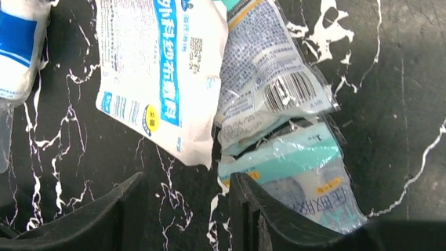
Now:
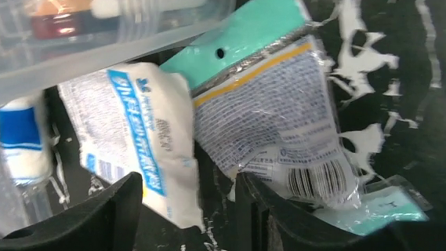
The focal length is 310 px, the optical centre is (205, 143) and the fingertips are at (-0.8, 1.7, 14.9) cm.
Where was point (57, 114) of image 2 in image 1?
[54, 41]
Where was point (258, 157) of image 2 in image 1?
[239, 98]
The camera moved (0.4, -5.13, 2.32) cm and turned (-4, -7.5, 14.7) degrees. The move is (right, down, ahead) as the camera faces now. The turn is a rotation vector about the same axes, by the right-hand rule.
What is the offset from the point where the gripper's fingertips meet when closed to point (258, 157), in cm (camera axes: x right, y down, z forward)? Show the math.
Same point in image 1: (239, 98)
Lens distortion: small
With the camera's turn undone = (239, 98) rotated by (4, 7.5, -14.7) degrees = (265, 62)
Disparity in y = 62 - 157 = -95 px
Pixels from centre = 62 - 143 = -81 px
Depth = (focal length * move down - pixels from centre * move ahead) / disparity = (310 * (-5.13) - (-81) * 2.32) / (-95) = (-1590.3 - (-187.92)) / (-95) = -1402.38 / (-95) = 14.8 cm
Right of the camera = (x - centre x) * depth / focal length = (258 - 205) * 14.8 / 310 = 2.5 cm
Down from the camera = (y - centre y) * depth / focal length = (157 - 143) * 14.8 / 310 = 0.7 cm
Offset = (right, down, depth) - fingertips = (2.5, 0.7, 14.8) - (-0.8, 1.7, 14.9) = (3.3, -1.0, -0.1) cm
Would the fingertips close on that exact spot? maybe
